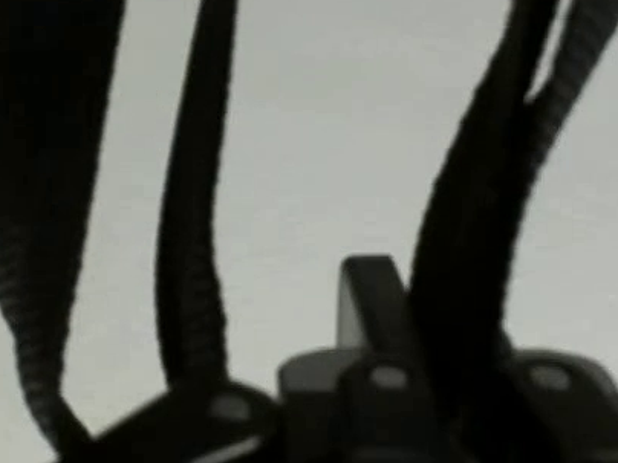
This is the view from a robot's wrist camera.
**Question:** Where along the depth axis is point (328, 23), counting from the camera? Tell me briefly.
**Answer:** About 68.5cm from the camera.

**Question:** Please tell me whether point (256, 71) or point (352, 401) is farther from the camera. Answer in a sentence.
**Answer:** Point (256, 71) is further.

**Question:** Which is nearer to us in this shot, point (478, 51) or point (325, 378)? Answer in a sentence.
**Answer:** It's point (325, 378).

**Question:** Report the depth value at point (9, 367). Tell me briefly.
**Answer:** Estimated at 64.2cm.

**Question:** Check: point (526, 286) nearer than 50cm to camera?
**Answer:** No

